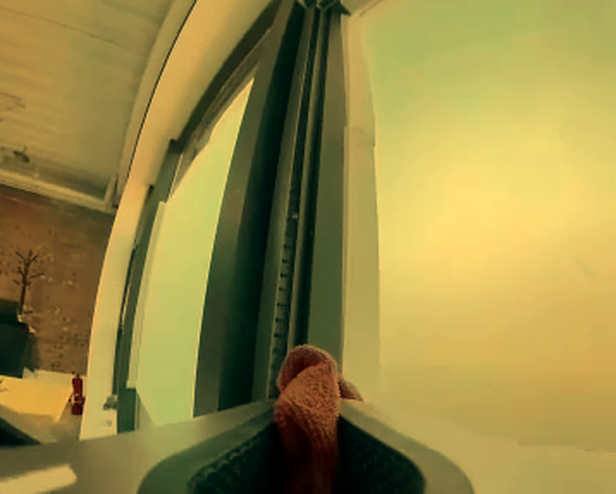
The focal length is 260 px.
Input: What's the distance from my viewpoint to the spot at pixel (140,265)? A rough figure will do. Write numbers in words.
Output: one hundred sixty-five centimetres
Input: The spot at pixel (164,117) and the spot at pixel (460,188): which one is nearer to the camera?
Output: the spot at pixel (460,188)
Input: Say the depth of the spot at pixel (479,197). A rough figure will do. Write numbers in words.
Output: twenty centimetres
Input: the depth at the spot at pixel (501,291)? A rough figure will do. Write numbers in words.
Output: seventeen centimetres
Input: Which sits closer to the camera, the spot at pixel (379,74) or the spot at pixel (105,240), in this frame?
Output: the spot at pixel (379,74)
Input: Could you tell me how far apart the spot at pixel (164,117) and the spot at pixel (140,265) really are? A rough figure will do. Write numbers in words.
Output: one hundred six centimetres
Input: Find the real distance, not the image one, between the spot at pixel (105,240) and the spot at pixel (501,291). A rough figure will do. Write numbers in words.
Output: three hundred ninety-seven centimetres
